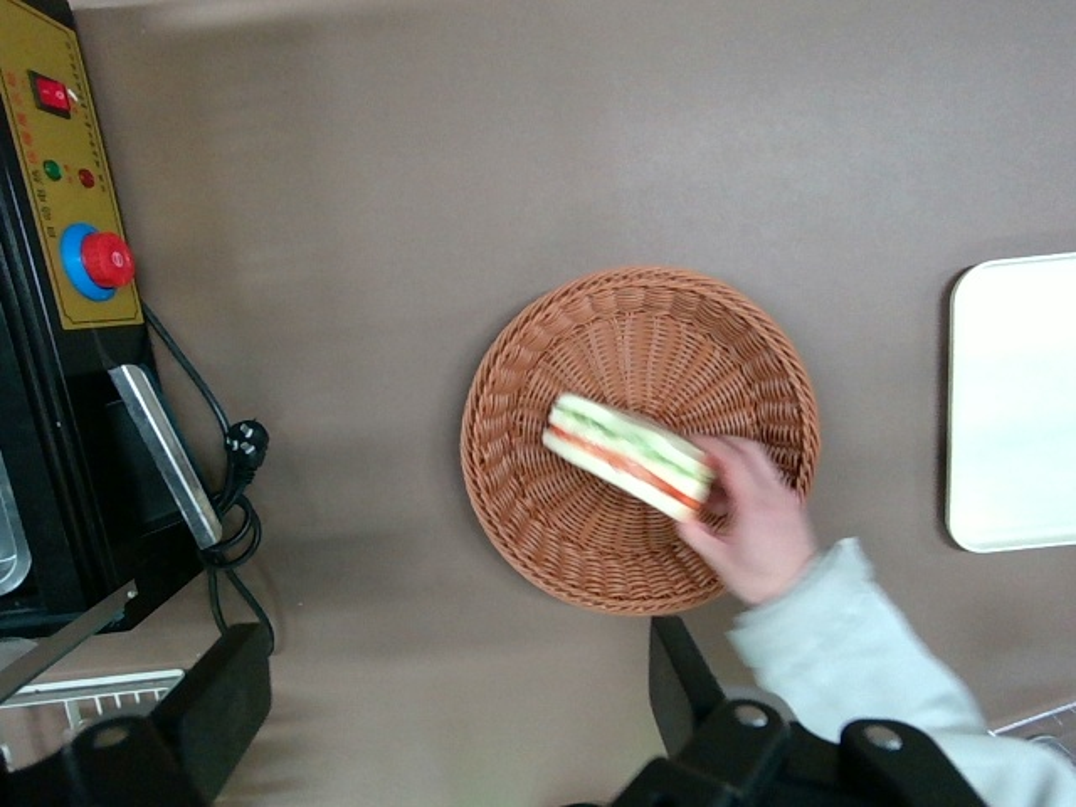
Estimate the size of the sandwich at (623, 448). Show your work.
Actual span ≈ 14.3 cm
Edges: (552, 410), (709, 495)
Span in the image = √((709 − 552)² + (495 − 410)²) = 179 px
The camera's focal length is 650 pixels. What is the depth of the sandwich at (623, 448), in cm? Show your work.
Distance = focal length × actual span ÷ span in the image = 650 × 14.3 ÷ 179 = 51.9 cm
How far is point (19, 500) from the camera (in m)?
0.445
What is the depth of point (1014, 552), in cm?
60.7
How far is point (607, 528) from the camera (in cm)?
58.8
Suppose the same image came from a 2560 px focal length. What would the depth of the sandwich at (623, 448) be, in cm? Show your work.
Distance = focal length × actual span ÷ span in the image = 2560 × 14.3 ÷ 179 = 204.5 cm
